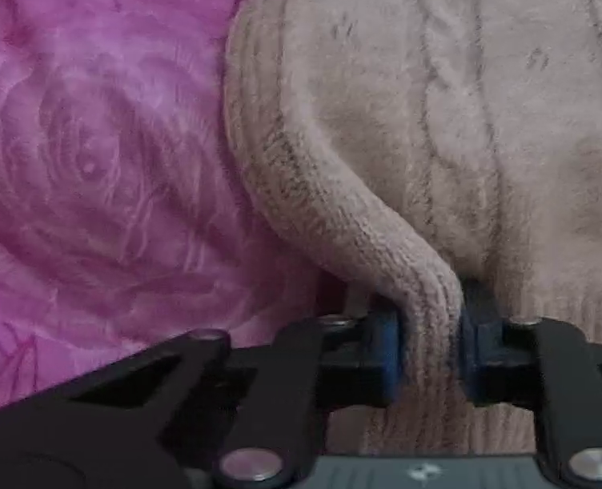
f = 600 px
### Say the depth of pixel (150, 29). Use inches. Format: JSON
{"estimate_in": 6.4}

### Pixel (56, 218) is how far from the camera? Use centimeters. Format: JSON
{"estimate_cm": 14.2}

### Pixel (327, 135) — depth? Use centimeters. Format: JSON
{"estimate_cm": 14.9}

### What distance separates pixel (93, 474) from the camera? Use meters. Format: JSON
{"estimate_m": 0.064}

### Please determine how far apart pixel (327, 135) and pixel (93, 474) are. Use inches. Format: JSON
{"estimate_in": 4.2}

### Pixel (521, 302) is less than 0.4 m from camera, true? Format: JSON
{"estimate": true}

